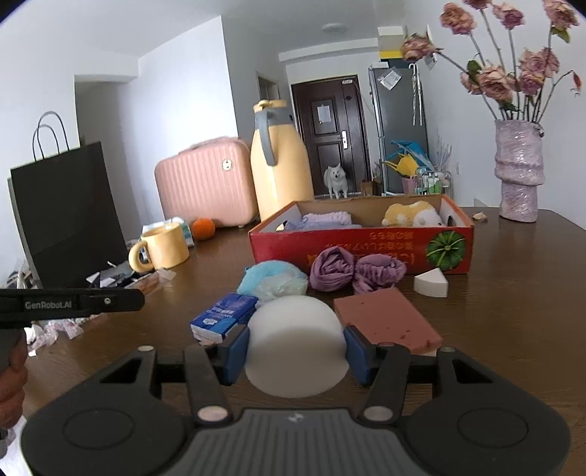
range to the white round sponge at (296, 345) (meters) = 0.116
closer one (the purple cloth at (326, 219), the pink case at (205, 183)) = purple cloth
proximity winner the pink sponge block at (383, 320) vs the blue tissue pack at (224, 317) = pink sponge block
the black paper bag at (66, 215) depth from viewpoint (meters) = 0.473
